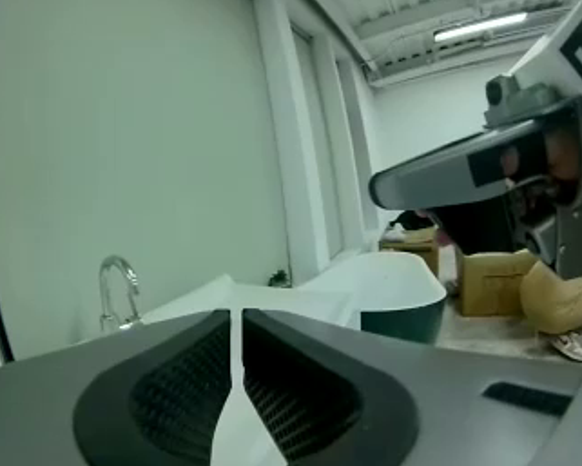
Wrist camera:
The camera is separated from the spot at pixel (x=283, y=126) by sixty-four inches.
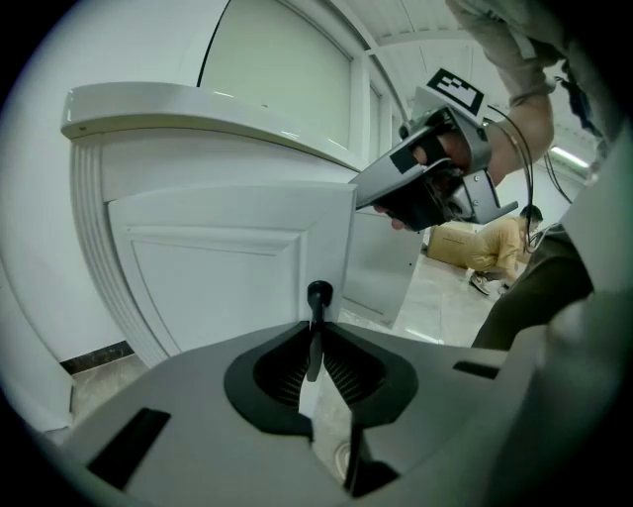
The camera is separated from the spot at pixel (x=422, y=210) by six inches.
